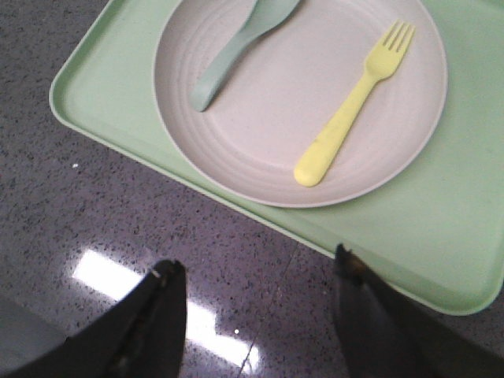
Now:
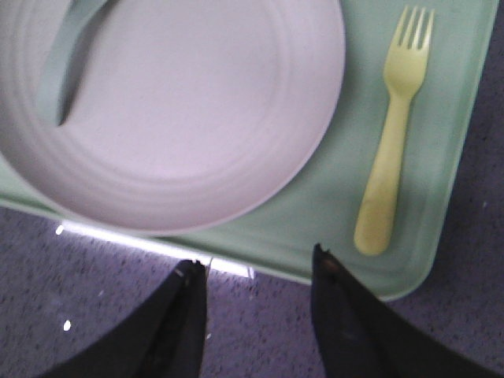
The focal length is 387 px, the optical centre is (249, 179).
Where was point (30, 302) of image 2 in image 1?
[127, 252]
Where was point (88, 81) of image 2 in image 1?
[234, 86]
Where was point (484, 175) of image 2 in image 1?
out of view
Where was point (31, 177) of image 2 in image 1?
[176, 139]
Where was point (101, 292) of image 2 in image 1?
[193, 260]
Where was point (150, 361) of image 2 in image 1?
on the gripper
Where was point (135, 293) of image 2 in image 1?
[223, 268]
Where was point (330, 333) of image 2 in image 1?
on the gripper
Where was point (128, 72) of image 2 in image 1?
[268, 86]
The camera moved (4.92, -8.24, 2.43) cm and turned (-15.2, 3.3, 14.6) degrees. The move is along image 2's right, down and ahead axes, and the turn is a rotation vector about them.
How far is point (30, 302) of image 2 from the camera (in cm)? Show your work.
Match in image 1: (127, 252)
Lens distortion: small
Without the rotation = (127, 252) rotated by (15.2, -3.3, -14.6) degrees = (115, 181)
Disparity in y = 181 − 302 = -121 px
Pixels from centre = 181 − 179 = 2 px
Depth = (focal length × move down − pixels from centre × move ahead) / disparity = (387 × (-8.24) − 2 × 2.43) / (-121) = (-3188.88 − 4.86) / (-121) = -3193.74 / (-121) = 26.4 cm
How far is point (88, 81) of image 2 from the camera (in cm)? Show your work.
Match in image 1: (234, 86)
Lens distortion: small
Without the rotation = (234, 86) rotated by (15.2, -3.3, -14.6) degrees = (169, -22)
Disparity in y = -22 − 81 = -103 px
Pixels from centre = -22 − 179 = -201 px
Depth = (focal length × move down − pixels from centre × move ahead) / disparity = (387 × (-8.24) − (-201) × 2.43) / (-103) = (-3188.88 − (-488.43)) / (-103) = -2700.45 / (-103) = 26.2 cm
